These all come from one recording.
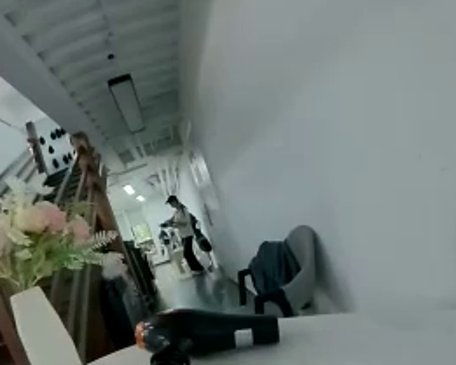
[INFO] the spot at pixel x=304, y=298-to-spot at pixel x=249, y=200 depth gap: 87 centimeters.
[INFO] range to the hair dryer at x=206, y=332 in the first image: 35 centimeters.
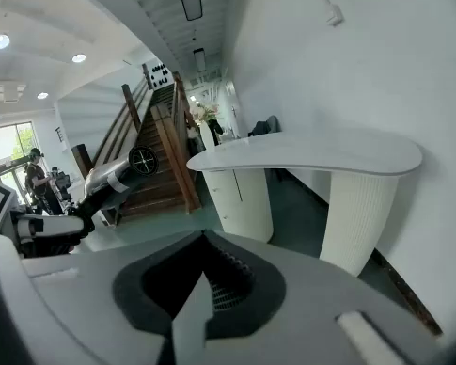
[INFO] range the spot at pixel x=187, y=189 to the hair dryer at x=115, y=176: 149 centimeters.
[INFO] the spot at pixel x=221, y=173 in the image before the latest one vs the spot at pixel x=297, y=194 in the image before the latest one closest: The spot at pixel x=297, y=194 in the image before the latest one.
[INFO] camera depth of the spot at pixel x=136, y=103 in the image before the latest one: 255 centimeters.
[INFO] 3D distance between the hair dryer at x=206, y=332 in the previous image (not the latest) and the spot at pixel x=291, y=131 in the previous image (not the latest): 95 centimeters.
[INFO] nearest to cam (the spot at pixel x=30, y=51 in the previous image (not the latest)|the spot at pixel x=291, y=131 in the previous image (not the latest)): The spot at pixel x=291, y=131 in the previous image (not the latest).
